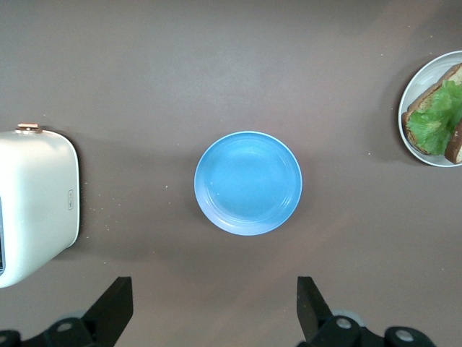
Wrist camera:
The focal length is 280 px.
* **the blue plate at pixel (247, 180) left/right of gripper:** right
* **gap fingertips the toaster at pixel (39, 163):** 392 mm
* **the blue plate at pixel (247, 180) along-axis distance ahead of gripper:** 370 mm
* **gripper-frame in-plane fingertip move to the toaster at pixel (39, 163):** left by 285 mm, up by 60 mm
